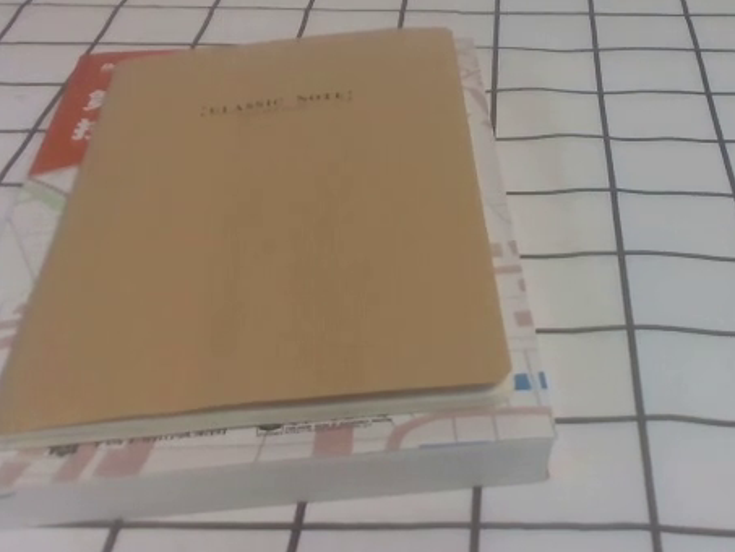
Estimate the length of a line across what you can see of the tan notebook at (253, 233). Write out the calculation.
Real size ≈ 13.9 cm
Opposite edges: (49, 252), (480, 213)
Apparent size = sqrt((480 - 49)^2 + (252 - 213)^2) = 433 px
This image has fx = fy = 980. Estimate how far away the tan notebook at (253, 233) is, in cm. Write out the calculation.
Depth = focal length * real size / apparent size = 980 * 13.9 / 433 = 31.5 cm
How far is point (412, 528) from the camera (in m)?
0.27
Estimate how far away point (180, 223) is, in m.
0.32
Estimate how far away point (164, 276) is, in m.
0.30
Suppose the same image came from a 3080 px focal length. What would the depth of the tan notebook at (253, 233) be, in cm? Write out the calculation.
Depth = focal length * real size / apparent size = 3080 * 13.9 / 433 = 98.9 cm
